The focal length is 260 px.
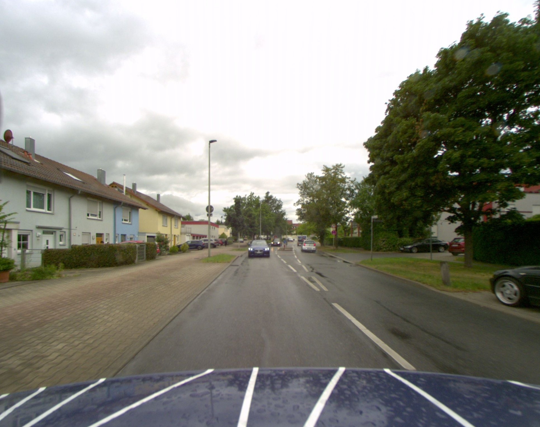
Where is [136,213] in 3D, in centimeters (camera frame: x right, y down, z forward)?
(-1431, 9, 2664)

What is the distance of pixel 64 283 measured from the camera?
8.35 metres

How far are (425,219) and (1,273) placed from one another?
56.9 ft

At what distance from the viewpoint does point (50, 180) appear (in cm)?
1503

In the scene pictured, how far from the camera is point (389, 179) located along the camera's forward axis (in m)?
11.8

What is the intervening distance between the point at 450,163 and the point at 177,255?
19376mm

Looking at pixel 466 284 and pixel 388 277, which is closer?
pixel 466 284

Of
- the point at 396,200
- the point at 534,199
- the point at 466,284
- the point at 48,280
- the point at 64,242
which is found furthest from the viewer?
the point at 534,199

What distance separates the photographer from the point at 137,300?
6417mm

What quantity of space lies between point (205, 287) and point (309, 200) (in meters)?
34.7

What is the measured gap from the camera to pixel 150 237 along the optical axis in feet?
93.7

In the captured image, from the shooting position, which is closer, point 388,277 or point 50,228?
point 388,277

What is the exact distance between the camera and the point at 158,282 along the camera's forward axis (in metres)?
9.00

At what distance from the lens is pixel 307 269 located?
1284 centimetres

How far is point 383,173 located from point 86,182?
23201 millimetres

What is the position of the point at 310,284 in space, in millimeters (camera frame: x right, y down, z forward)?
(1361, 2445, 8572)

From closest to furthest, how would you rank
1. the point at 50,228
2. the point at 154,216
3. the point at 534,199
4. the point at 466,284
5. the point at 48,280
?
the point at 466,284 → the point at 48,280 → the point at 50,228 → the point at 154,216 → the point at 534,199

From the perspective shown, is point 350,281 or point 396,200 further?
point 396,200

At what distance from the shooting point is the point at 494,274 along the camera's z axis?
1045 cm

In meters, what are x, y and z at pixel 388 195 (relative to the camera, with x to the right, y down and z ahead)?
(5.29, -0.75, 11.96)

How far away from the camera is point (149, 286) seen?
8273mm

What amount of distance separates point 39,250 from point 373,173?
20087 millimetres

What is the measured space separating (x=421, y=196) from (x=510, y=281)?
18.5 feet
